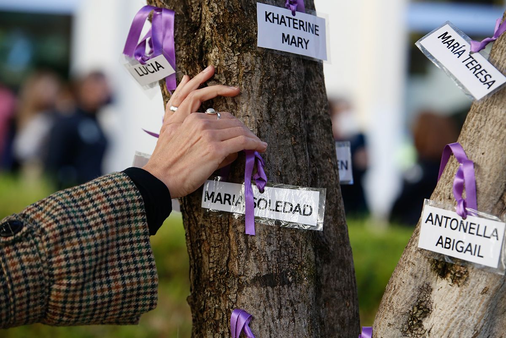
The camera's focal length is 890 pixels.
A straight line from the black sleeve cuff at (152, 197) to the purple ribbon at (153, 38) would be 9.4 inches long.
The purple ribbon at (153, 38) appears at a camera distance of 49.0 inches.
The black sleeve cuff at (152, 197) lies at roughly 45.1 inches from the camera.
